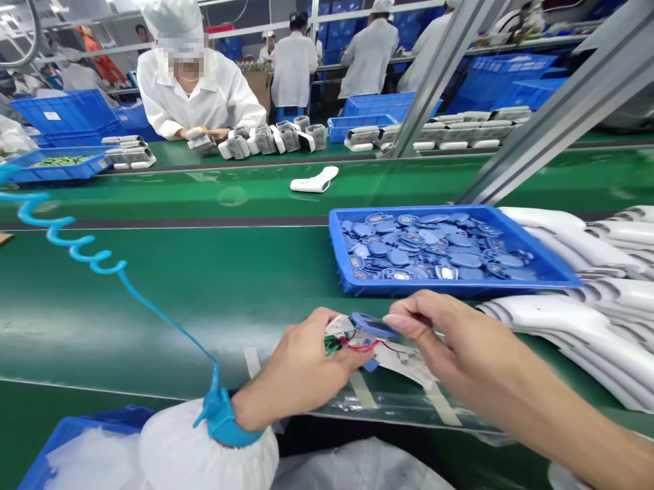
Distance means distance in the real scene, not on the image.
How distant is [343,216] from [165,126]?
100.6 centimetres

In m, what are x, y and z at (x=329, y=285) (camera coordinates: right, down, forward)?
(0.001, 0.087, 0.368)

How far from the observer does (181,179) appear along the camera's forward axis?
1.041 metres

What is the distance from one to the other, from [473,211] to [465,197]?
1.73 inches

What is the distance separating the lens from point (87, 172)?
48.1cm

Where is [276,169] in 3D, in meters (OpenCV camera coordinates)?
(-0.182, -0.375, 0.762)

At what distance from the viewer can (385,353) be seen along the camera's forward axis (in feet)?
0.860

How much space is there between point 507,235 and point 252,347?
0.408 m

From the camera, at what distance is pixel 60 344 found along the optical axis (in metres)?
0.206

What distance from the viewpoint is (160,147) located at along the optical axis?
0.869 m

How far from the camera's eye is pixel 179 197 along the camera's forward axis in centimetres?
103.1

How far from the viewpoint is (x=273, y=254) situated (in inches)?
15.48

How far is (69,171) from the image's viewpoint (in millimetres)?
448

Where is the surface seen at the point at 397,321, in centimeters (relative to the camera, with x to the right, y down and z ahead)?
(5.8, 9.0, 22.1)

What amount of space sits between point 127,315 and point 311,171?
753mm

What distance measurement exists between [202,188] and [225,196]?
0.488ft

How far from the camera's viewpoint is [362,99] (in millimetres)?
1883

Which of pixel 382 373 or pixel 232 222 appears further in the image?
pixel 232 222

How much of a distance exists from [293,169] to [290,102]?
8.804 feet
